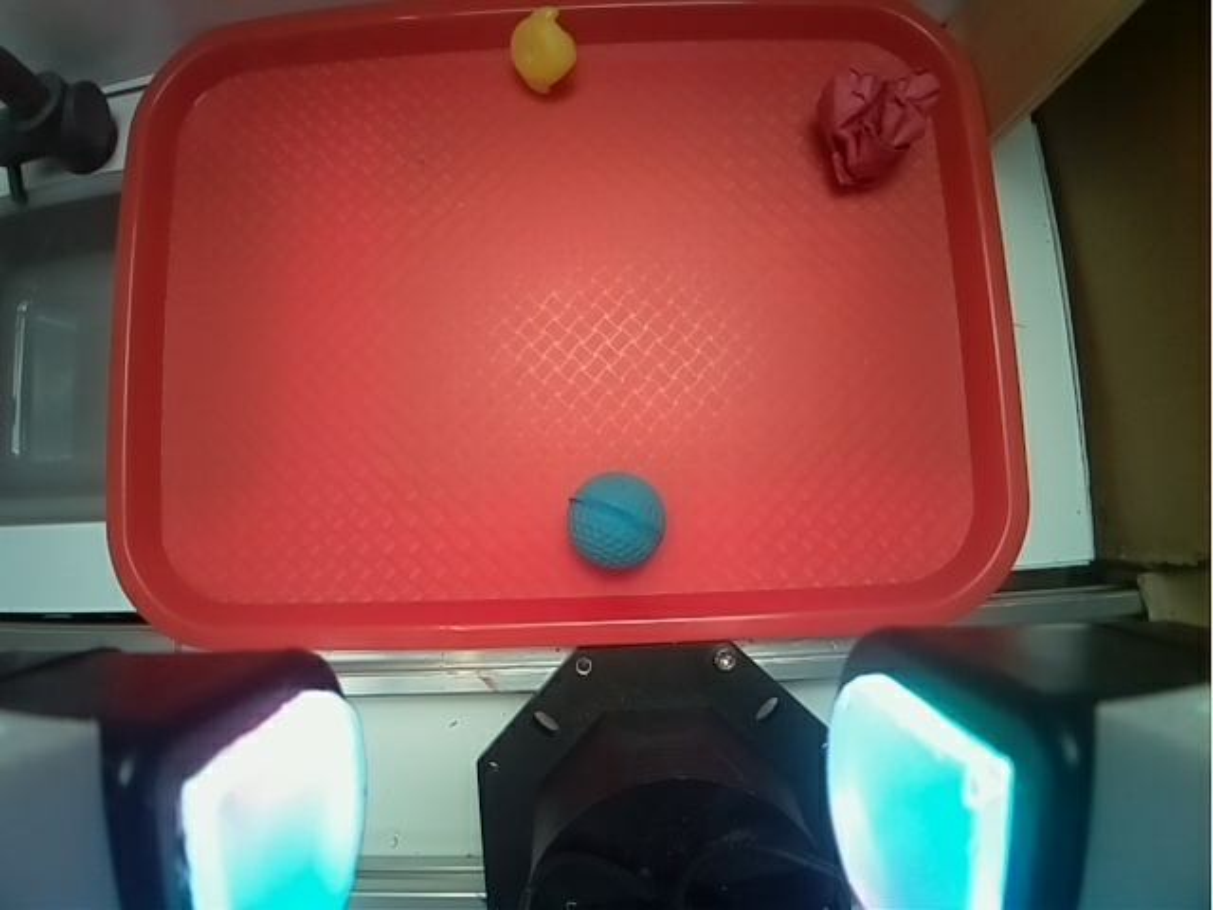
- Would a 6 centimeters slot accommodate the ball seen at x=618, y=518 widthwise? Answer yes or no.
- yes
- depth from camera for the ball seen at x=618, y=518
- around 27.1 centimeters
